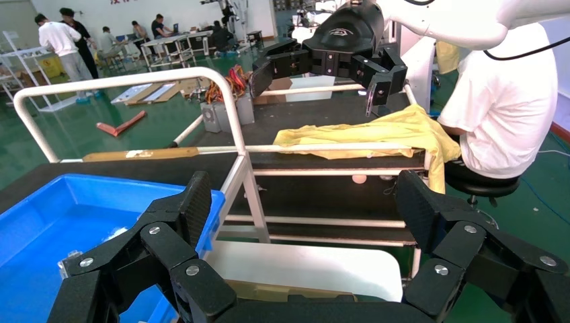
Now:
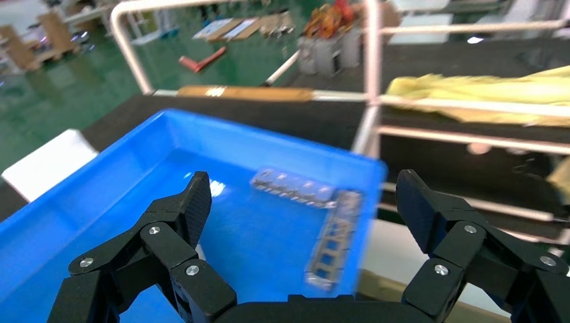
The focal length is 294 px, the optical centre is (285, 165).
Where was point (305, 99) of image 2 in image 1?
[192, 155]
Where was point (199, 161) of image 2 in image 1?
[97, 212]
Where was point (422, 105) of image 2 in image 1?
[296, 150]
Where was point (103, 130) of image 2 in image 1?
[4, 200]
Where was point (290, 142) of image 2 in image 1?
[161, 188]
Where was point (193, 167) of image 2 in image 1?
[92, 218]
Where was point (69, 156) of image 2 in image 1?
out of view
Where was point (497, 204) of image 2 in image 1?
[372, 221]
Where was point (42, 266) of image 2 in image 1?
out of view
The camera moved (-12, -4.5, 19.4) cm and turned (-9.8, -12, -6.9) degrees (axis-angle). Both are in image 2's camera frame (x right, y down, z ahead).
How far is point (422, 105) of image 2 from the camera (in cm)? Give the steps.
Same point in image 1: (296, 150)
Lens distortion: small
Corrected for the turn = (296, 150) rotated by (9.8, 12, 6.9) degrees = (365, 103)
Shift in x = 365 − 422 = -57 px
Pixels from centre = 365 − 285 = 80 px
Depth = (focal length × move right − pixels from centre × move ahead) ÷ shift = (294 × (-12) − 80 × 19.4) ÷ (-57) = (-3528 − 1552) ÷ (-57) = -5080 ÷ (-57) = 89.1 cm
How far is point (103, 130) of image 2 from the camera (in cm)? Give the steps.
Same point in image 1: (4, 200)
Lens distortion: small
Corrected for the turn = (4, 200) rotated by (9.8, 12, 6.9) degrees = (104, 122)
Shift in y = 122 − 130 = -8 px, too small to triangulate
Estimated depth ≈ 63.8 cm
